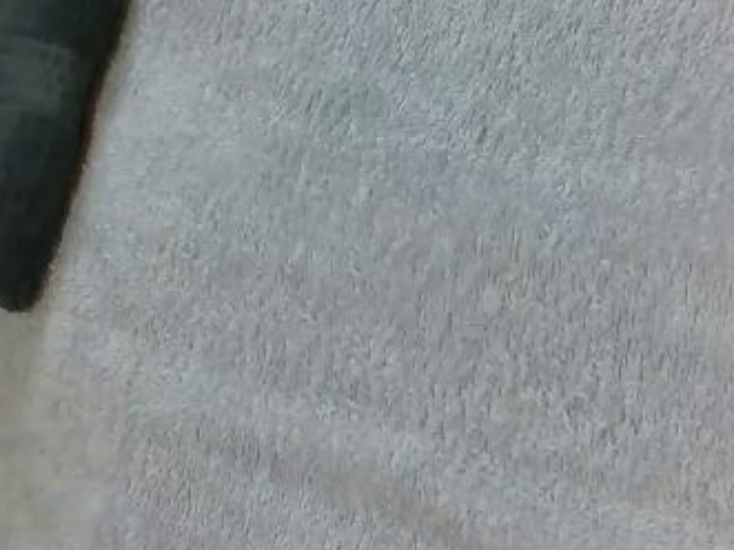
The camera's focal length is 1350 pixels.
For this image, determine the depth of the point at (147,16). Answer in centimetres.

54.5 centimetres

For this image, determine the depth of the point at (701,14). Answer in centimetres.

42.4 centimetres

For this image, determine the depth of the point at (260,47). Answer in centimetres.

51.1 centimetres

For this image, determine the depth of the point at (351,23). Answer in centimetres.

49.3 centimetres

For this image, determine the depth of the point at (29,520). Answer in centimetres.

50.6 centimetres

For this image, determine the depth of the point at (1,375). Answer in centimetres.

53.3 centimetres

